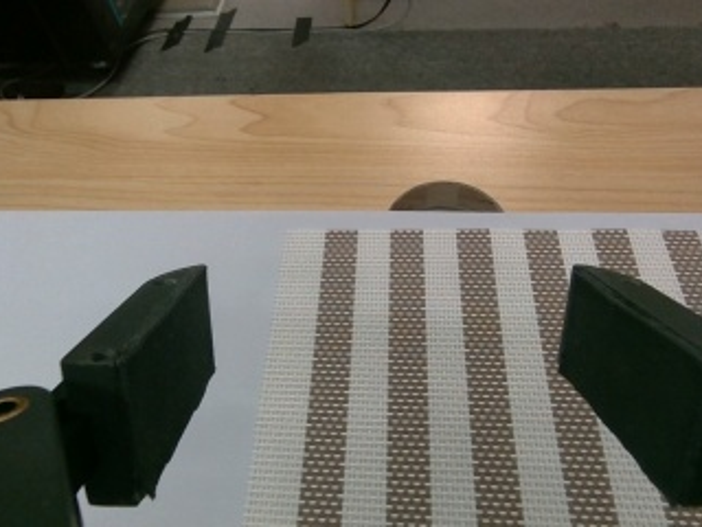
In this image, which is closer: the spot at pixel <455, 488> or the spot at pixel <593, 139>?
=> The spot at pixel <455, 488> is nearer the lens.
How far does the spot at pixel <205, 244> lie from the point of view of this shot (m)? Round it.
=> About 0.17 meters.
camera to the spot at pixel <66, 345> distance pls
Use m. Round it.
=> It's 0.15 meters away.
